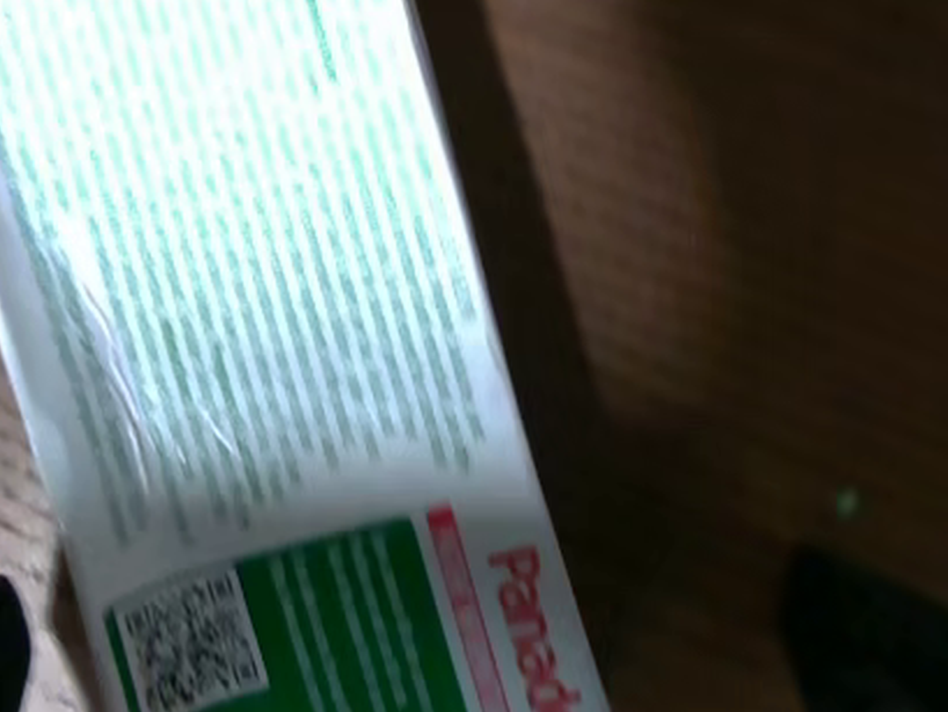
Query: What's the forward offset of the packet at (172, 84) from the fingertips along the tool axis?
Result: 6 millimeters
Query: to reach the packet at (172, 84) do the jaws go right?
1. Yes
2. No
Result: 2
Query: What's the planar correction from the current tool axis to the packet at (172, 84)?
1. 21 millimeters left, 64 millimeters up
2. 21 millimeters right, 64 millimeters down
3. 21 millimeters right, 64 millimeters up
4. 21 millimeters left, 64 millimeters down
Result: 1
